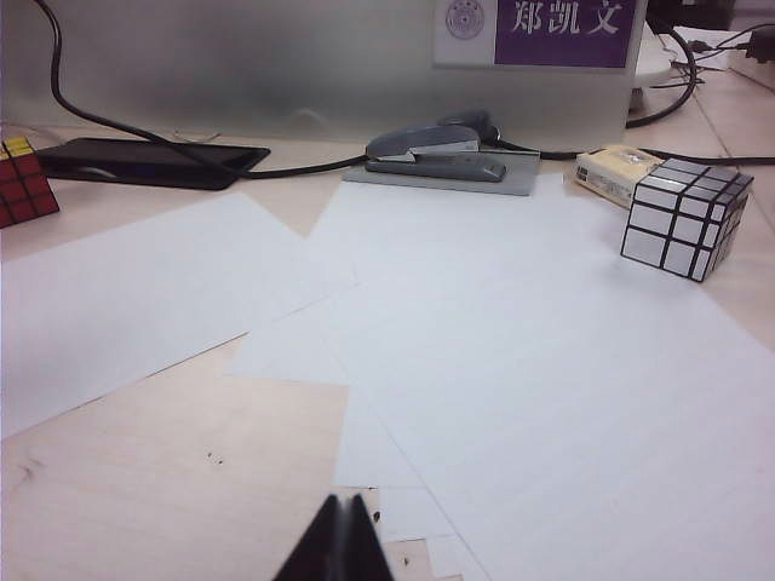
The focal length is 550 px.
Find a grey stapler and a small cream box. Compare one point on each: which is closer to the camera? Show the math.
Grey stapler: at (438, 151), depth ≈ 51.8 cm
Small cream box: at (615, 172), depth ≈ 45.9 cm
Compare the depths: 45.9 < 51.8
Answer: small cream box
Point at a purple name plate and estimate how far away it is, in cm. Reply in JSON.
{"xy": [563, 24], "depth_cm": 49.9}
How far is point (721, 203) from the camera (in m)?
0.341
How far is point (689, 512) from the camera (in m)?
0.235
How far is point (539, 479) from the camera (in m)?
0.251
